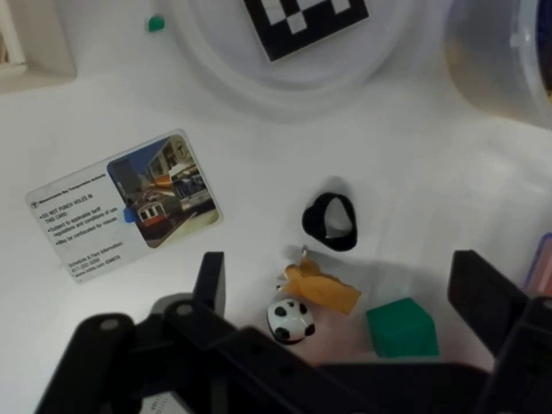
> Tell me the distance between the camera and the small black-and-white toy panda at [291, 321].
Around 226 mm.
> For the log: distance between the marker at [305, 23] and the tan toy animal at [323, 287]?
135 mm or so.
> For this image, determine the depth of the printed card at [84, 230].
I'd say 214 mm.
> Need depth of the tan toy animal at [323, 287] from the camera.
The tan toy animal at [323, 287] sits about 229 mm away.
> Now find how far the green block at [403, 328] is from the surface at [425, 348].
Around 17 mm.
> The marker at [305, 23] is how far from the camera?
It's 204 mm away.
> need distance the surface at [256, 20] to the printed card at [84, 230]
135 mm
